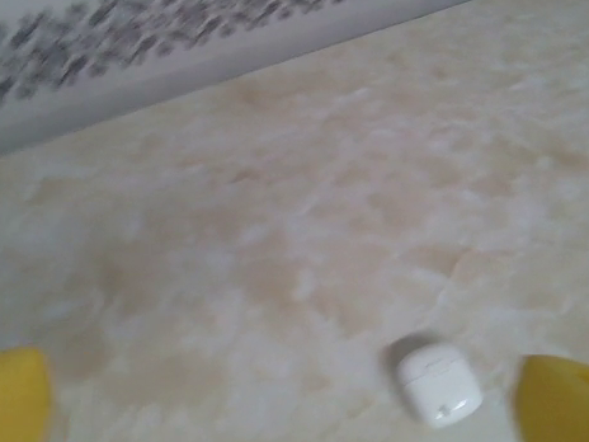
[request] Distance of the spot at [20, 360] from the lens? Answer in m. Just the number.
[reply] 0.085
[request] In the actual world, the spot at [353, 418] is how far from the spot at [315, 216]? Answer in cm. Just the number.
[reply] 14.8
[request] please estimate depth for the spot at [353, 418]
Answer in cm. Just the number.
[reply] 31.3
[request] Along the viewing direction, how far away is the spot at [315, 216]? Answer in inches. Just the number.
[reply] 15.4
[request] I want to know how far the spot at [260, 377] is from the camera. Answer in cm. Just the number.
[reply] 32.3
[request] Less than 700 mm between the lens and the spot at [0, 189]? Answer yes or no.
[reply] Yes.
